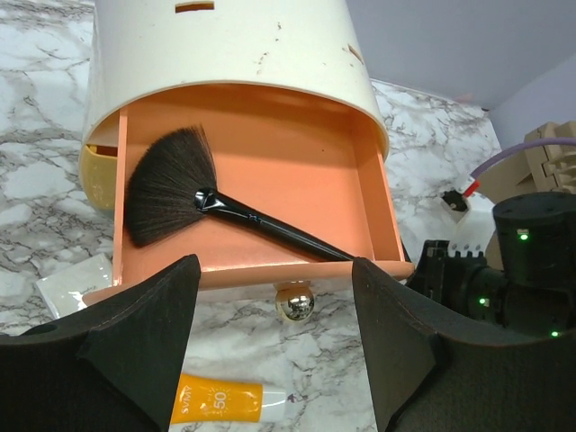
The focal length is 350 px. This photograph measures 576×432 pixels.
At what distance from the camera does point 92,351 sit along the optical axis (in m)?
0.069

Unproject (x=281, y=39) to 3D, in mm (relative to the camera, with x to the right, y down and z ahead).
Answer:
(-6, -107, 206)

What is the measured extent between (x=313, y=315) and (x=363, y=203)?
0.641 ft

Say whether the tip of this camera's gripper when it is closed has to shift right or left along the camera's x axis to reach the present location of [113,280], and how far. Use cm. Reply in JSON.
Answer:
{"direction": "left", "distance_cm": 7.8}

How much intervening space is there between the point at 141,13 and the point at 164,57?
0.140ft

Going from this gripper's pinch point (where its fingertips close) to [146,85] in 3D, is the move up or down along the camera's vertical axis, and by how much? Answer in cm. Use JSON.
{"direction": "up", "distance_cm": 9.0}

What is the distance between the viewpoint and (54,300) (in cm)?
28.2

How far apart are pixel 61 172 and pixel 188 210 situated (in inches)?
9.27

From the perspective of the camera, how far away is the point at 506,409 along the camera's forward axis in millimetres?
50

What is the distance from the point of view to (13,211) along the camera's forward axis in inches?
13.12

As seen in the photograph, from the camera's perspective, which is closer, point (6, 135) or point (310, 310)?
point (310, 310)

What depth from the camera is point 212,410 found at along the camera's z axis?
33.4 cm

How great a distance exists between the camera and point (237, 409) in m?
0.341

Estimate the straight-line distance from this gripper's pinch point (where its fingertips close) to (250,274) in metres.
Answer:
0.026

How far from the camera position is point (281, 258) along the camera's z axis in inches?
9.55

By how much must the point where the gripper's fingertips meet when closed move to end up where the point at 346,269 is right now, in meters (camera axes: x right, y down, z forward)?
(0.036, 0.007, 0.038)

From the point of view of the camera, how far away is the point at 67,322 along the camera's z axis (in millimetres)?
80

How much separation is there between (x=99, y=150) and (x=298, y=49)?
0.457ft

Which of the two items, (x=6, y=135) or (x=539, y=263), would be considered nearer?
(x=539, y=263)

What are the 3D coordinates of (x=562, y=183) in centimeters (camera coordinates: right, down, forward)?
(34.7, -4.8, 44.5)

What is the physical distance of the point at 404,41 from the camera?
23.59 inches

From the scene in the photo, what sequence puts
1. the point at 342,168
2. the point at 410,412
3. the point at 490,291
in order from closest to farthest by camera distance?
the point at 410,412 → the point at 342,168 → the point at 490,291

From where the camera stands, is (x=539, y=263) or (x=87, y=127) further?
(x=539, y=263)

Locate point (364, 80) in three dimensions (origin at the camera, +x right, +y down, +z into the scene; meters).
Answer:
(0.052, -0.098, 0.247)

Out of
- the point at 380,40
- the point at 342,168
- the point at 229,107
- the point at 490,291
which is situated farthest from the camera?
the point at 380,40

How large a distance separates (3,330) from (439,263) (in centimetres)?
40.3

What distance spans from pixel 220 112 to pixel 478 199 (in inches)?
10.72
